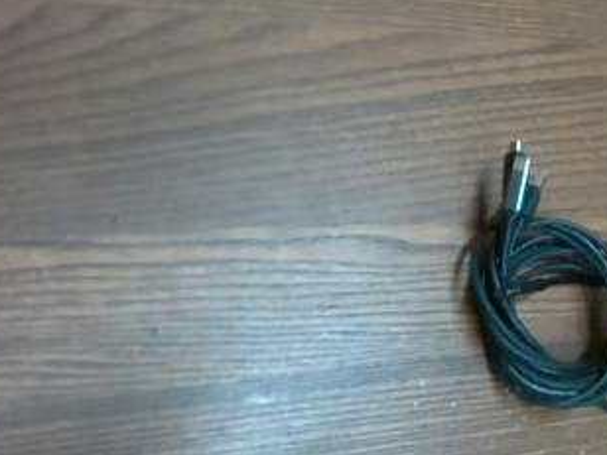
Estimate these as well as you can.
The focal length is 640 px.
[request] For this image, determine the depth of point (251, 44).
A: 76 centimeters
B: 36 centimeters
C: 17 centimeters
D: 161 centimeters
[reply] B
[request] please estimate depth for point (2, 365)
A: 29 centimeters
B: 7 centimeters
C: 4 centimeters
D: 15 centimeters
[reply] A
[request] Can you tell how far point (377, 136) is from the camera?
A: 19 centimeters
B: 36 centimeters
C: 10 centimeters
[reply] B
